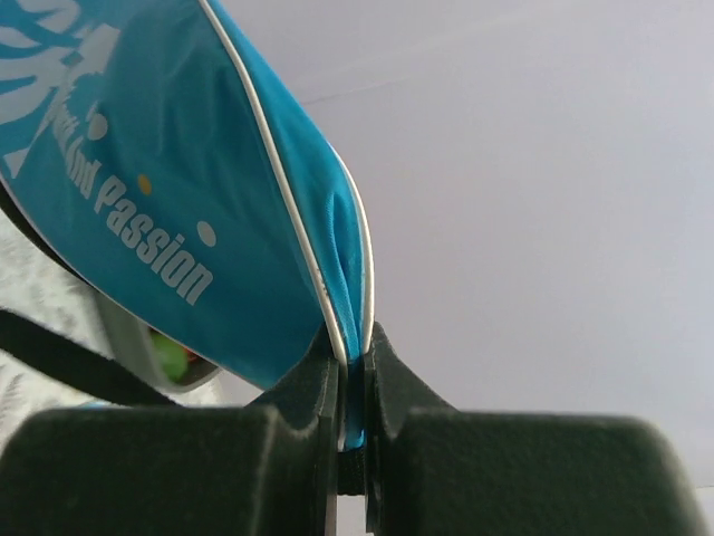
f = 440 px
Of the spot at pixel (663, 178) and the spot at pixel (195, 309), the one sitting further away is the spot at pixel (663, 178).
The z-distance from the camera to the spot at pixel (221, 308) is 16 centimetres.
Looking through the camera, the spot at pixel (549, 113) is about 68 centimetres away.
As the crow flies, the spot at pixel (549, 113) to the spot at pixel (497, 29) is 15 centimetres.
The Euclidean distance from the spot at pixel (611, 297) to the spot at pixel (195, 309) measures 74 centimetres.
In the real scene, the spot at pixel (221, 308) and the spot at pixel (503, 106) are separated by 66 centimetres, point to point.
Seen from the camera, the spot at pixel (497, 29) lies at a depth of 67 centimetres.
